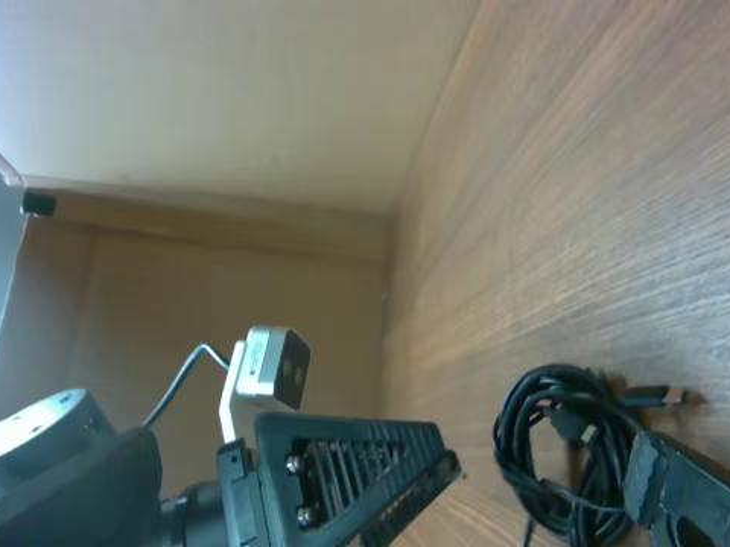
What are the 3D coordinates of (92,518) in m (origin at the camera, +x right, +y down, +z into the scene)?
(-0.042, 0.038, 0.078)

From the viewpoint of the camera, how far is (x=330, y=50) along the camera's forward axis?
0.638 m

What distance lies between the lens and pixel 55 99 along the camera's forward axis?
30.85 inches

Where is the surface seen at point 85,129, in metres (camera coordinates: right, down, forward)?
(-0.467, -0.241, 0.857)

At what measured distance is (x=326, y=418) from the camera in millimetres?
212

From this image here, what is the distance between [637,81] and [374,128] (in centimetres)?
57.8

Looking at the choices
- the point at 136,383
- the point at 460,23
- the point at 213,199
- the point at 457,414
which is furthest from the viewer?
the point at 213,199

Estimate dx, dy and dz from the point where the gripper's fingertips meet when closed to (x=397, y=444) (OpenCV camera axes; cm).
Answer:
(0.7, 3.8, 11.3)

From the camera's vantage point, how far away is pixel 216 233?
1.033 m

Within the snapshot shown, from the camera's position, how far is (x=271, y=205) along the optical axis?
1046 mm

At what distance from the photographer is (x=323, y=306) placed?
3.286 ft

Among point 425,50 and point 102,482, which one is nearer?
point 102,482

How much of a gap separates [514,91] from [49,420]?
390mm

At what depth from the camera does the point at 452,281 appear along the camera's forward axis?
536 millimetres

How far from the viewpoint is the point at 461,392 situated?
0.468 m

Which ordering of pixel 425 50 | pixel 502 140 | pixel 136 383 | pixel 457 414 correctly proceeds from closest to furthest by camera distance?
pixel 502 140
pixel 457 414
pixel 425 50
pixel 136 383

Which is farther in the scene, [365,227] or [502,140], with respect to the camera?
[365,227]

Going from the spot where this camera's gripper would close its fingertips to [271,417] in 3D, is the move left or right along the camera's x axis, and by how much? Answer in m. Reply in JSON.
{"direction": "left", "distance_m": 0.046}

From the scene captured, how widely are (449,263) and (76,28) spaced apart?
551 millimetres

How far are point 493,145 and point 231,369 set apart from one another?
1.017ft

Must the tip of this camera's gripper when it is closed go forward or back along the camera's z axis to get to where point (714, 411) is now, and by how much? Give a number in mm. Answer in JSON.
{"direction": "forward", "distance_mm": 78}

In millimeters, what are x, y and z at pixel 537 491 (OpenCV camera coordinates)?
(92, 116, 254)

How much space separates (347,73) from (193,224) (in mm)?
516

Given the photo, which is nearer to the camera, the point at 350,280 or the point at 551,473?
the point at 551,473

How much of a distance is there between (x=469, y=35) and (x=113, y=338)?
83.6 cm

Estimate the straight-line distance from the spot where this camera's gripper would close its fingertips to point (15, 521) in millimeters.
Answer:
59

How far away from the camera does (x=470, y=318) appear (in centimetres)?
46.4
